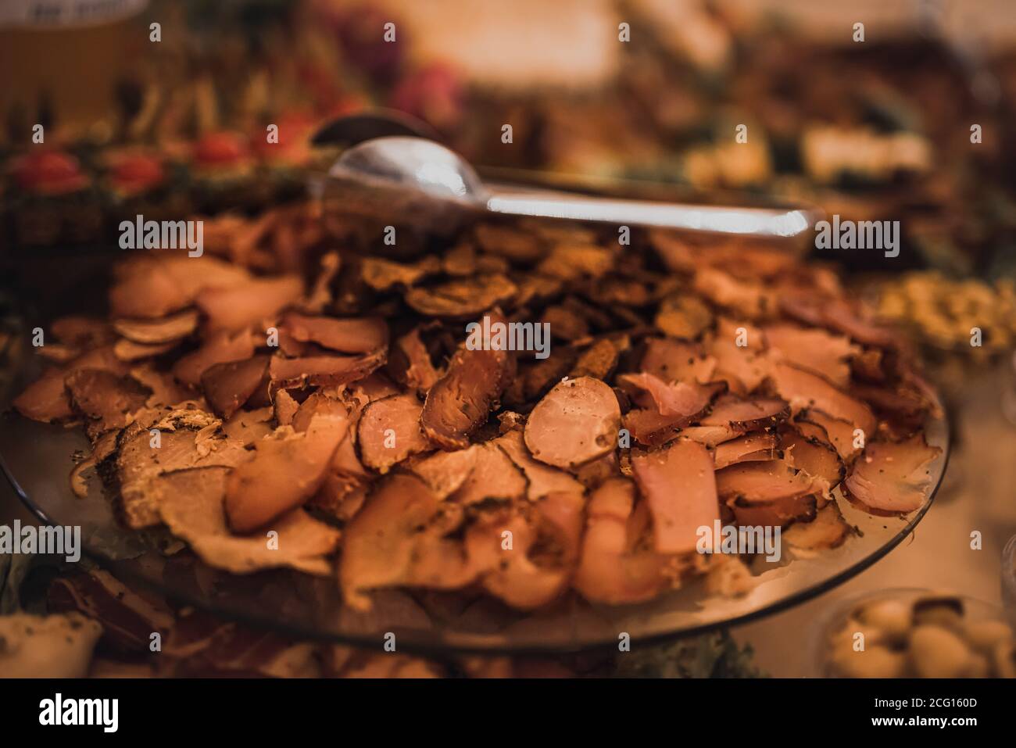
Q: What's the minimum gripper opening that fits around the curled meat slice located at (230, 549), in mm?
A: Around 31mm, I'd say.
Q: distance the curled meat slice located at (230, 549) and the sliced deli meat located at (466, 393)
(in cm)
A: roughly 9.6cm
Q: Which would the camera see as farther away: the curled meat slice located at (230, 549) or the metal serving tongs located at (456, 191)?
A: The metal serving tongs, by depth.
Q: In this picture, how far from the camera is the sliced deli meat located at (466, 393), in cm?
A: About 36.2cm.
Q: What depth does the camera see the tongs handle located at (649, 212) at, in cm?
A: It's about 45.0cm away.
